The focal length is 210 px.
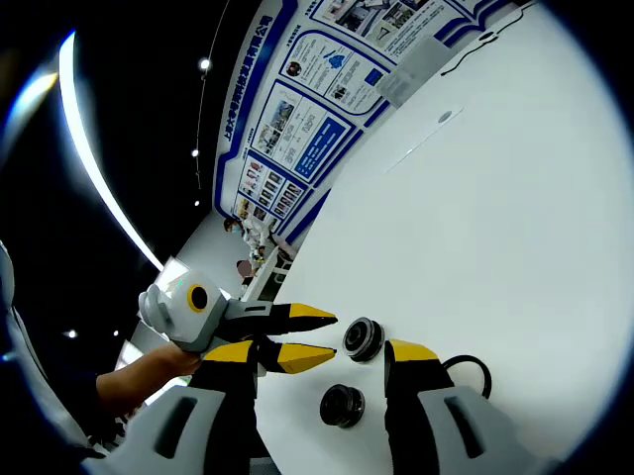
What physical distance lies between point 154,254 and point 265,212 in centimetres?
228.6

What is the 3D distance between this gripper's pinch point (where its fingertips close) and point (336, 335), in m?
0.14

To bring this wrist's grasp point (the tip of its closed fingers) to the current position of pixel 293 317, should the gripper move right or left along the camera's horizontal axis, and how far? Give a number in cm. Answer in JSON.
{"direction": "left", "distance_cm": 3.1}

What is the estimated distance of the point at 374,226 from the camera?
0.34m

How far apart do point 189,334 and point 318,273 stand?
32.7 cm

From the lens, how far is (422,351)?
0.254 feet

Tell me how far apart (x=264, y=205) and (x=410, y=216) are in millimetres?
3639

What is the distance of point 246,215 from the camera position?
4082mm

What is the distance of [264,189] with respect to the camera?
3308 mm

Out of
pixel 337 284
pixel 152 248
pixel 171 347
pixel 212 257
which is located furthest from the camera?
pixel 212 257

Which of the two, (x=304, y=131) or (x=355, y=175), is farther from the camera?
(x=304, y=131)

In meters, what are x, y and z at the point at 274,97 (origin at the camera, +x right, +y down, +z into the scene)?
(-0.533, -1.706, 1.942)

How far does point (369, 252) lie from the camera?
1.010 ft

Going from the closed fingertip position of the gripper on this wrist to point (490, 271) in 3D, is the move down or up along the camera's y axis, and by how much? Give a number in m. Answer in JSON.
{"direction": "up", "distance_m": 0.043}

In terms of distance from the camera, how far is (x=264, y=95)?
1.94 metres

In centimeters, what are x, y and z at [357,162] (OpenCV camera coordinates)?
(15.5, -35.5, 84.7)

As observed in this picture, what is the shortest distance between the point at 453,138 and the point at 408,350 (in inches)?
12.60

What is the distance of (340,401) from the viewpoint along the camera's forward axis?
0.460ft

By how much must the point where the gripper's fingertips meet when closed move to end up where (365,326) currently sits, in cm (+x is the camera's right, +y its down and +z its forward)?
(3.7, 1.4, 5.9)

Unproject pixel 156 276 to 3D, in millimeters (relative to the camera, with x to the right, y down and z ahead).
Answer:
(-3418, 652, 3324)

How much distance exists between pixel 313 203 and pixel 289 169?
670 mm

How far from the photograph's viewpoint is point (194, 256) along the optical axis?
3.86 metres

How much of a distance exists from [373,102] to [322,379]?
2.24 meters

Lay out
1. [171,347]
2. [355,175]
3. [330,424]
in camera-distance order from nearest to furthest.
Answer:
[330,424] < [171,347] < [355,175]

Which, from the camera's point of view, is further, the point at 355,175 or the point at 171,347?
the point at 355,175

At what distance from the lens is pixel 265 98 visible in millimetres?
1975
